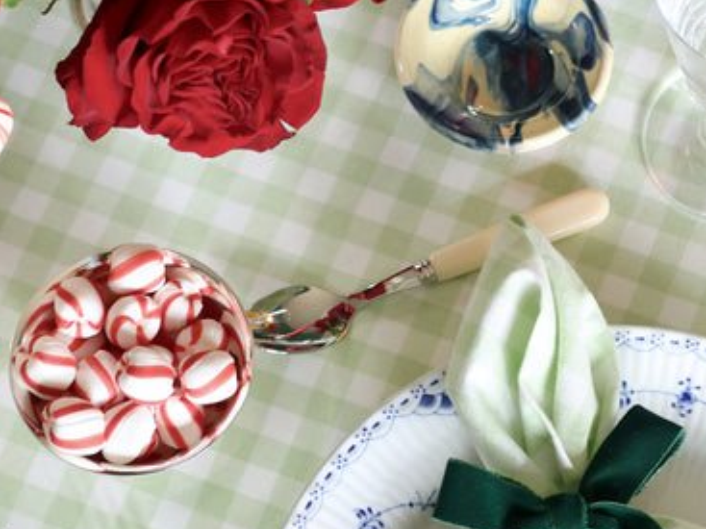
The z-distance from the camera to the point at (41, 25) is 72.1 cm.
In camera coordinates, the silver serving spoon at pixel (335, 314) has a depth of 69.4 cm.
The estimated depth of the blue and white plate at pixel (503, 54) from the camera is 71.6 cm.
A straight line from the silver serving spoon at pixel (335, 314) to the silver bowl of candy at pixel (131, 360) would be 8.9 cm long.
